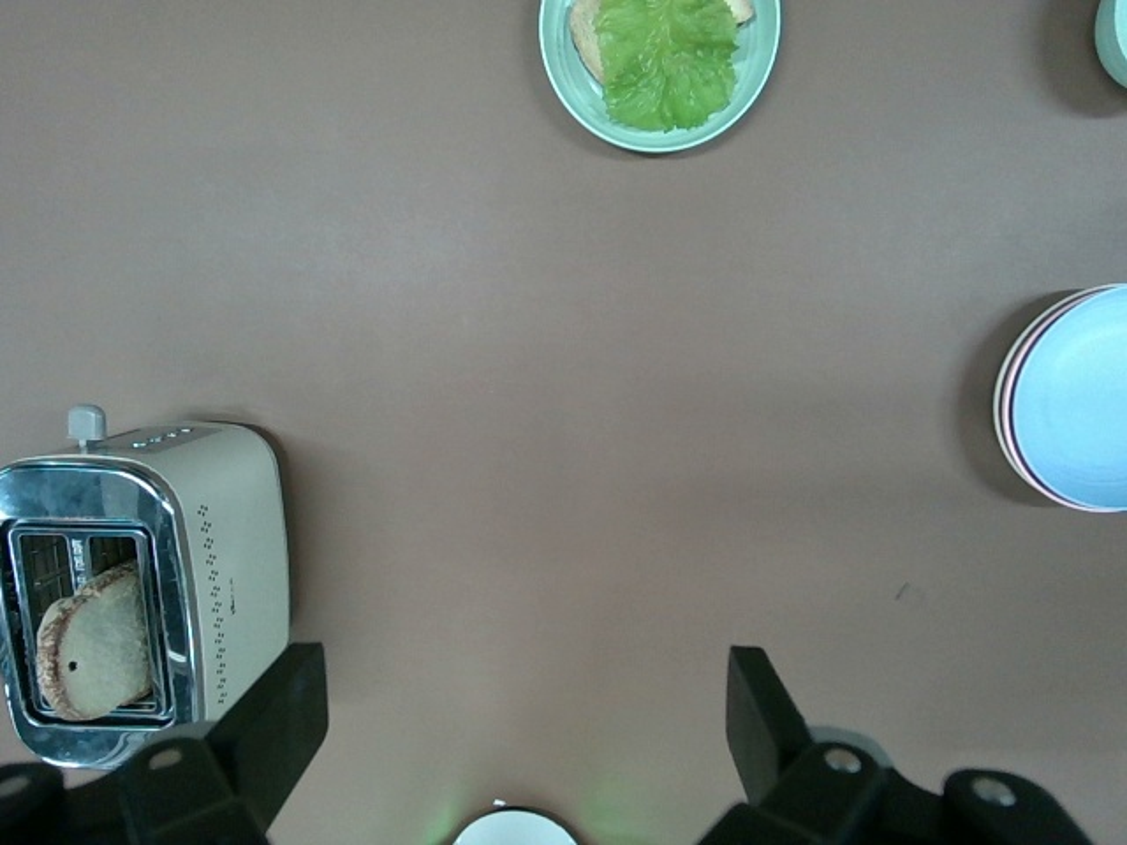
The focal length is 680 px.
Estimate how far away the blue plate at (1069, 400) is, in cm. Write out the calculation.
Real span ~ 16.6 cm
Opposite edges: (1068, 312), (1068, 499)
Span in the image = 499 - 312 = 187 px
Distance = focal length * real span / span in the image = 680 * 16.6 / 187 = 60.4 cm
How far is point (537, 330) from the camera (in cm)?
62.2
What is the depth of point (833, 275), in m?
0.611
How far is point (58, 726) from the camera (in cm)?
51.6
